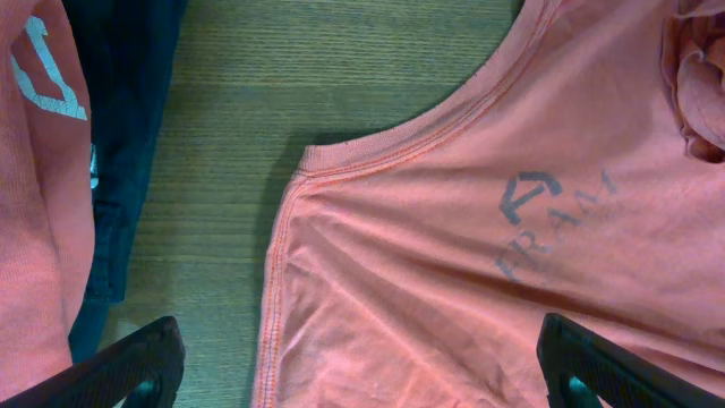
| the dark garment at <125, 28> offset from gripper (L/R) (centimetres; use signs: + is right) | -11.0 |
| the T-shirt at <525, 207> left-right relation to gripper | right |
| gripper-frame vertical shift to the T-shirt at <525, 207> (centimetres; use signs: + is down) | 3.2 |
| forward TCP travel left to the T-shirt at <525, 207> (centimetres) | 13.8 |
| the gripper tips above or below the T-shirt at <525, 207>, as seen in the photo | below |
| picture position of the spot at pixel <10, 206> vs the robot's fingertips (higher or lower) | higher |
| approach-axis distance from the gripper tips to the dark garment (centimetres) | 11.7 |
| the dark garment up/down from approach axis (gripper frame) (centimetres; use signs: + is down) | -7.1 |
